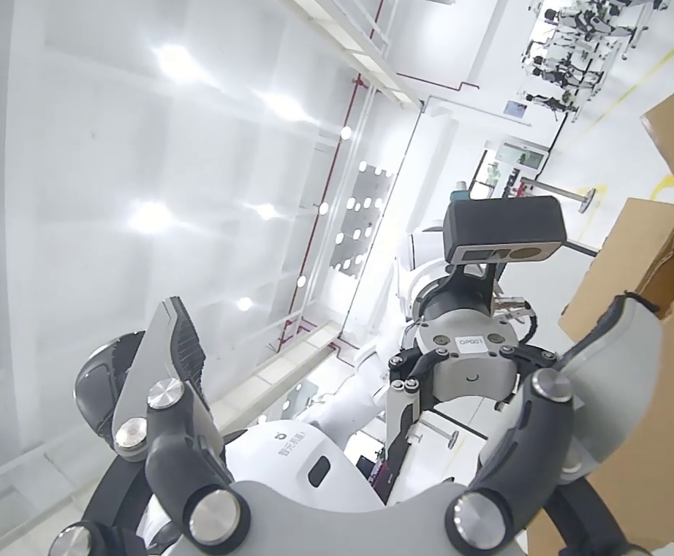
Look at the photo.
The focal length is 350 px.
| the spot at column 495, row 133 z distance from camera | 4.896 m |
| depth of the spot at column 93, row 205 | 3.423 m |
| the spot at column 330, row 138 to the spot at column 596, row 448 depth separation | 5.381 m |
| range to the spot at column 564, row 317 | 0.562 m |
